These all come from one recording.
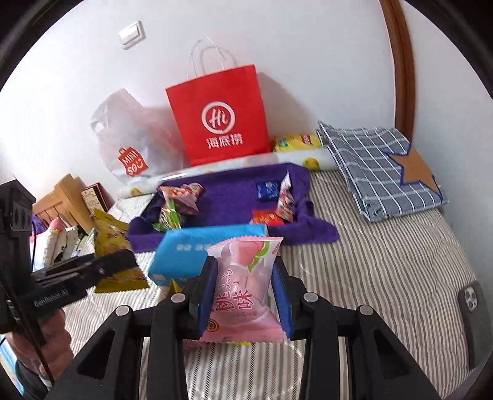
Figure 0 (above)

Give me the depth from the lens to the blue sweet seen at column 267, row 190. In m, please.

The blue sweet seen at column 267, row 190 sits about 0.376 metres away.

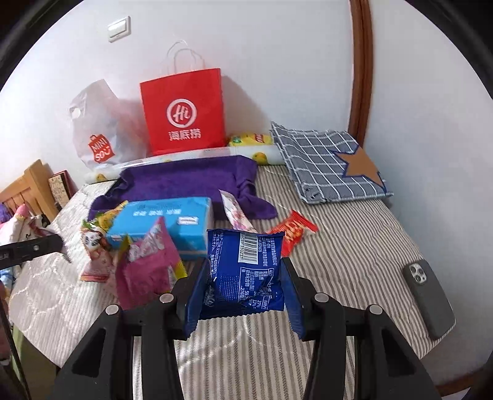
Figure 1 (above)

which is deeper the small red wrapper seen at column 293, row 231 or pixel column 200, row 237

The small red wrapper seen at column 293, row 231 is further away.

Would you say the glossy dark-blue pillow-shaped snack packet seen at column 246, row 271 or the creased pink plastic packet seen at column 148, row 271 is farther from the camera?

The creased pink plastic packet, by depth.

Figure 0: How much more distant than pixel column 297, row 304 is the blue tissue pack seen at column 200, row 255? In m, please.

Around 0.151 metres, I think.

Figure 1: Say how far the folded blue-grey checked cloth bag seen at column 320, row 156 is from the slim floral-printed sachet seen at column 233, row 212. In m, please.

Just about 0.317 metres.

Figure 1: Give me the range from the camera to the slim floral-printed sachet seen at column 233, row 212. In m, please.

That's 0.280 metres.

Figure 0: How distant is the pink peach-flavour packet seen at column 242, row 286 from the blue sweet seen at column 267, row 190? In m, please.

approx 0.301 metres

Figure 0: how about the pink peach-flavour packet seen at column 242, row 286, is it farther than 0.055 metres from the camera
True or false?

True

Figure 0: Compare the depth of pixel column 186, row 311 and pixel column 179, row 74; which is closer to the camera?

Pixel column 186, row 311 is nearer the lens.

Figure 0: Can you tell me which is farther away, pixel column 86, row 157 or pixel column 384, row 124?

Pixel column 86, row 157 is deeper.

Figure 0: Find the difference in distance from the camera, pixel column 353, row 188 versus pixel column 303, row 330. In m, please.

Depth difference is 0.258 metres.

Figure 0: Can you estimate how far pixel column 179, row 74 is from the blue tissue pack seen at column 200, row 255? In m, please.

Close to 0.518 metres.

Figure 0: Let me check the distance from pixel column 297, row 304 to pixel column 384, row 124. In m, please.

Roughly 0.671 metres in a straight line.

